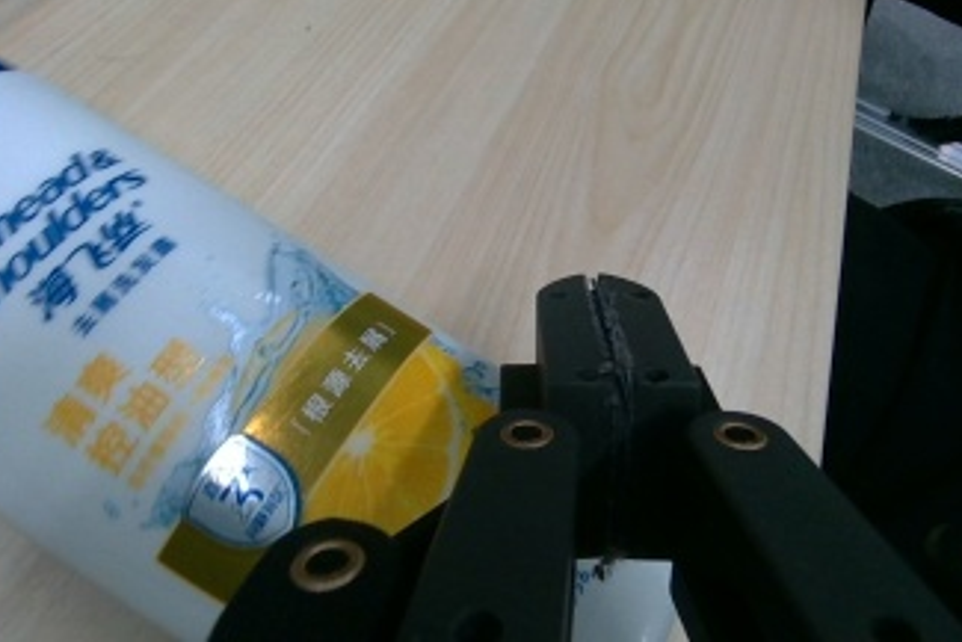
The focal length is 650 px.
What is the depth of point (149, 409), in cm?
9.8
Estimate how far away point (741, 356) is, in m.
0.17
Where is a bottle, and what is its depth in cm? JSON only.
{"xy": [182, 397], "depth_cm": 9.9}
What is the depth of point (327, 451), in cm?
9.9
